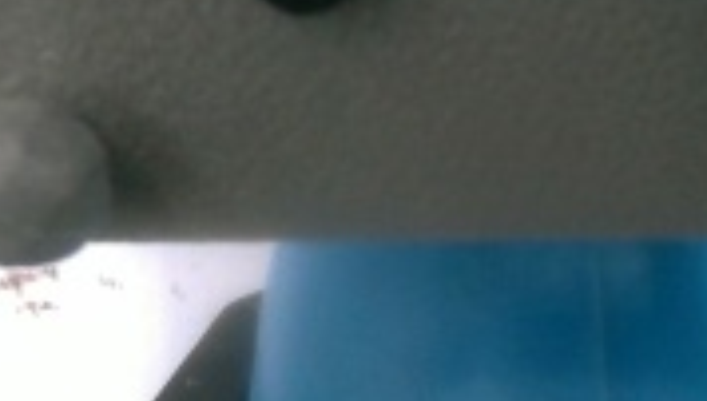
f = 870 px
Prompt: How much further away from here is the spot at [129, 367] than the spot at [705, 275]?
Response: about 24.5 centimetres

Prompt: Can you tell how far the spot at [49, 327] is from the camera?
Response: about 31.5 centimetres

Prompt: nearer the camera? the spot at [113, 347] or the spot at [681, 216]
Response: the spot at [681, 216]

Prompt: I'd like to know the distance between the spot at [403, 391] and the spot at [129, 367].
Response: about 26.0 centimetres

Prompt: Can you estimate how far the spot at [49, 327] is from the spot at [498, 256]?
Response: about 27.5 centimetres

